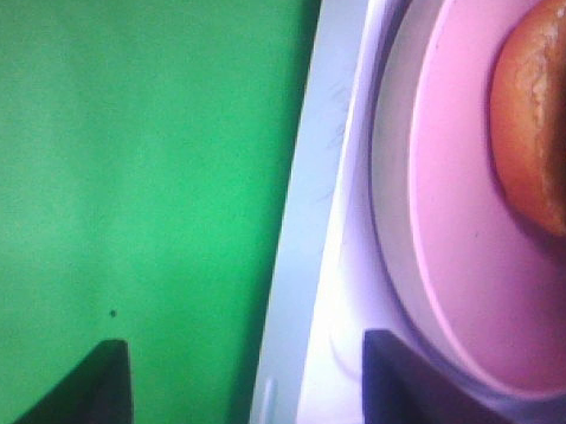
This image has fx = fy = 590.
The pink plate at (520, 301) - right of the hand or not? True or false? true
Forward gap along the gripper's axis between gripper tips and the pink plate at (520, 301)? Looks like 13.7cm.
